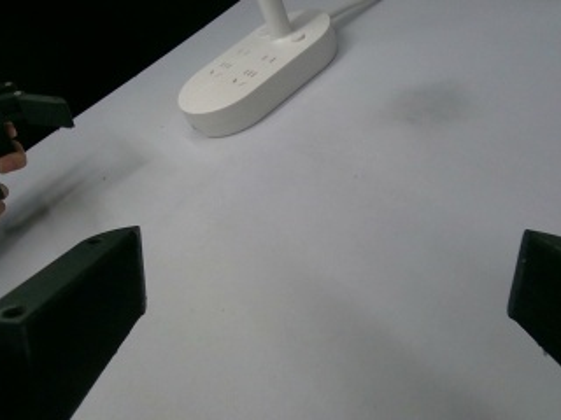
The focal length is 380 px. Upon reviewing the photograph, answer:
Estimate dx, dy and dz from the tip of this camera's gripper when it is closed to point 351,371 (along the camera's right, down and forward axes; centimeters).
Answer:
(2.4, 7.3, 7.4)

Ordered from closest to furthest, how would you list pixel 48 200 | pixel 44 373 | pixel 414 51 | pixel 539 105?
pixel 44 373 < pixel 539 105 < pixel 414 51 < pixel 48 200

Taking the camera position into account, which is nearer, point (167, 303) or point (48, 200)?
point (167, 303)

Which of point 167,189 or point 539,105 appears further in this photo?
point 167,189

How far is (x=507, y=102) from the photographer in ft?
0.854

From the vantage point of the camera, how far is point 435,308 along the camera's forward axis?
0.191m

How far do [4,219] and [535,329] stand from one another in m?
0.487

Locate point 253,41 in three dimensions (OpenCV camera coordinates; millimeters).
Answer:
(-29, -180, 405)

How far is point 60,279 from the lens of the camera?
0.231 feet

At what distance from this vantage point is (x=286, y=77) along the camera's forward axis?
35.3cm

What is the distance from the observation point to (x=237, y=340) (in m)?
0.220

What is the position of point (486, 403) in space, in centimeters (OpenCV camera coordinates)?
(8.7, 8.2, 15.8)

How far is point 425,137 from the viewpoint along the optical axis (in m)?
0.268

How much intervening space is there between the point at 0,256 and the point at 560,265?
0.440 meters

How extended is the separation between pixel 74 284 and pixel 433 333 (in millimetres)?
166

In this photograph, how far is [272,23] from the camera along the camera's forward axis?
37.4 centimetres

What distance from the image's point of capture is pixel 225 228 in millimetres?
283

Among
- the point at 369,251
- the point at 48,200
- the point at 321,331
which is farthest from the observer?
the point at 48,200

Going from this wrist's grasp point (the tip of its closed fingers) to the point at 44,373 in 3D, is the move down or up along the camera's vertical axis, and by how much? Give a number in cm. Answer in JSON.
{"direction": "down", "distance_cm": 2.0}

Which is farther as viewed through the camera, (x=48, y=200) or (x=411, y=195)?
(x=48, y=200)

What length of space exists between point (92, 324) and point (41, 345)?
1.3 cm

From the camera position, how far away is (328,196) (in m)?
0.266

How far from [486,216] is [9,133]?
14.61 inches

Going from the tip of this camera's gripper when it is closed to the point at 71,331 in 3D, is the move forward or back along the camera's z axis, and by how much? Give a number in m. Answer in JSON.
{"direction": "back", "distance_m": 0.043}

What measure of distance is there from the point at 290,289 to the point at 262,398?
62 millimetres

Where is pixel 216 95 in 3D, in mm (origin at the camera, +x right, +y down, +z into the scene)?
(-59, -107, 356)

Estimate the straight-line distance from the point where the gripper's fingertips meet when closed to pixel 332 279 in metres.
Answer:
0.118
